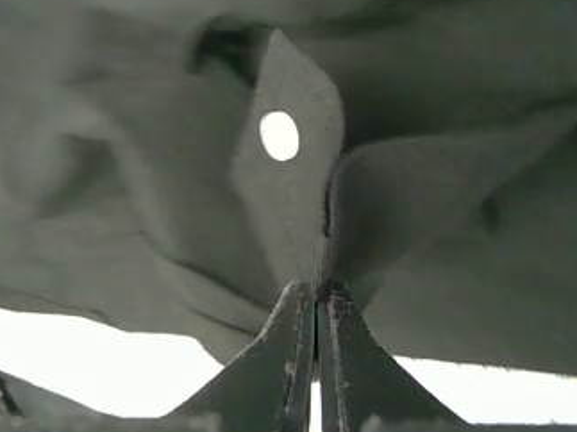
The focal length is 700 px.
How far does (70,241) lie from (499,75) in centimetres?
23.7

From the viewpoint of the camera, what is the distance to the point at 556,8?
16.6cm

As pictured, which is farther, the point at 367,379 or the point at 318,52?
the point at 318,52

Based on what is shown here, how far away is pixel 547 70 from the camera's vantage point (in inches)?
6.74

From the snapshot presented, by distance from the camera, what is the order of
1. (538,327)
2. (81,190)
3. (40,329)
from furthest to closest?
(40,329)
(81,190)
(538,327)

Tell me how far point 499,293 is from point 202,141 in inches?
4.58

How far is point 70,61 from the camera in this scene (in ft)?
0.909

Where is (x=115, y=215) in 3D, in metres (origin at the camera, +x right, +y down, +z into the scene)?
(-0.077, 0.000, 0.319)

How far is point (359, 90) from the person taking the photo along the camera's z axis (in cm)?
19.7

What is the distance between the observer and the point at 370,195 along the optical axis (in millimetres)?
162

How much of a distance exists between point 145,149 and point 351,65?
0.320 ft

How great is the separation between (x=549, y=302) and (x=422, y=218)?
64 millimetres

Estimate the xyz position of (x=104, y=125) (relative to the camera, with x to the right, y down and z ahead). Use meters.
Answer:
(-0.069, -0.034, 0.270)

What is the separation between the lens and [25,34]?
0.944 feet

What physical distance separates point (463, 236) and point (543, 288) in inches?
1.13

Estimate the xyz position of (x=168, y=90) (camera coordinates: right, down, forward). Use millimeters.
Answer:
(-43, -46, 256)

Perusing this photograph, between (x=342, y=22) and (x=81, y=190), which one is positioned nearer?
(x=342, y=22)

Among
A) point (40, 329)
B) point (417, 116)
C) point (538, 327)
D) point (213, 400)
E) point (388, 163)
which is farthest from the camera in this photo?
point (40, 329)

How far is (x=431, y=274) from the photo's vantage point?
23.2 cm

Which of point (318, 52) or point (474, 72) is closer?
point (474, 72)

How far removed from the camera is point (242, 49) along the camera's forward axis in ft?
0.768

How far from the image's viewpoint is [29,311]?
41.6cm

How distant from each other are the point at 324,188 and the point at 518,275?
88 mm
